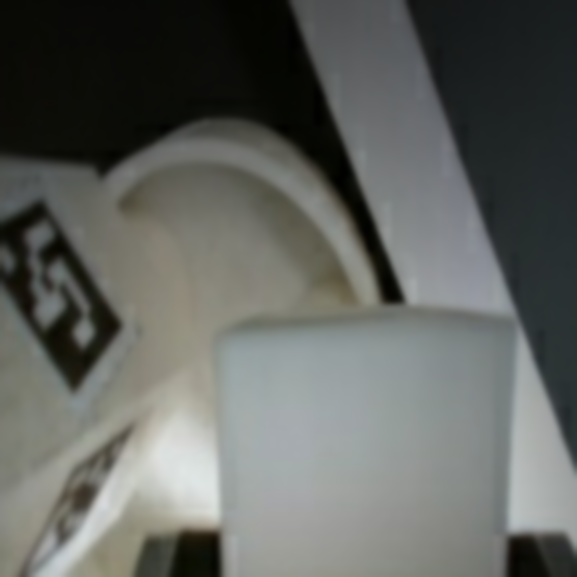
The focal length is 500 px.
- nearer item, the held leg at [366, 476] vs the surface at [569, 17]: The held leg at [366, 476].
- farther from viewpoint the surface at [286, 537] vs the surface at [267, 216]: The surface at [267, 216].
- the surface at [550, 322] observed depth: 0.150m.
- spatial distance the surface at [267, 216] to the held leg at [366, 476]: 0.078m.
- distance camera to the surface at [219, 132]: 0.132m.
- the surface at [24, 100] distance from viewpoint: 0.149m.
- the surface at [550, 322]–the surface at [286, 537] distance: 0.115m.
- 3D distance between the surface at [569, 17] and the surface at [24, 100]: 0.153m.
